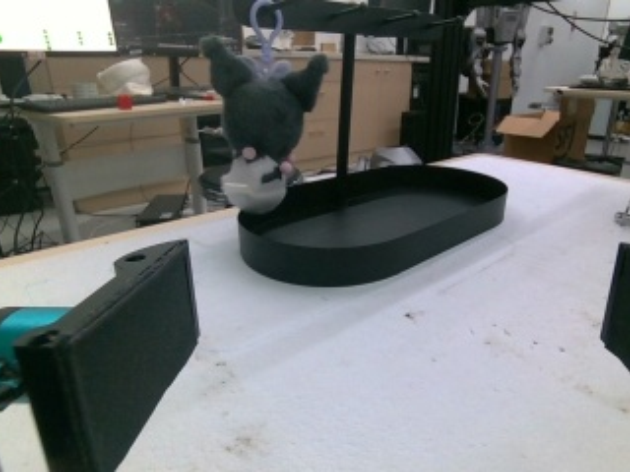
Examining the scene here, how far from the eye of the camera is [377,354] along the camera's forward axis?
230 millimetres

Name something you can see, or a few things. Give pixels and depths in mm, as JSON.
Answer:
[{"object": "tray", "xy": [373, 260], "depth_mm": 300}, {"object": "plush toy", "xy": [262, 126], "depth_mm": 341}]

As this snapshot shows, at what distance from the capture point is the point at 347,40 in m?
0.39

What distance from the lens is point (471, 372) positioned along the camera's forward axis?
21.3cm

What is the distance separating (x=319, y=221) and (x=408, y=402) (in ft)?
0.80

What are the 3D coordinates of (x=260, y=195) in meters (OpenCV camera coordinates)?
(-0.043, -0.033, 0.354)

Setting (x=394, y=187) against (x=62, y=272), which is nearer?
(x=62, y=272)

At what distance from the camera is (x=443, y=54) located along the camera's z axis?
1.66 meters

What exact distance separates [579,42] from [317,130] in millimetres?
2775

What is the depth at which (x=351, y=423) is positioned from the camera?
0.615ft

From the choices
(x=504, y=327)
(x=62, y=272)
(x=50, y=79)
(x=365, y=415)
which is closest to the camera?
(x=365, y=415)

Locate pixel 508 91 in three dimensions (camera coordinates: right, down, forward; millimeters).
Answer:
(1650, -1232, 3481)

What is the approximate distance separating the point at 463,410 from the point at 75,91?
1771mm

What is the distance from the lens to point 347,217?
16.95 inches

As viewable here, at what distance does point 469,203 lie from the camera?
0.47m

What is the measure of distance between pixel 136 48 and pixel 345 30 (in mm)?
1618

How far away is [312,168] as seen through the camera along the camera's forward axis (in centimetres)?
319.5

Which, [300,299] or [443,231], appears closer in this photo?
[300,299]
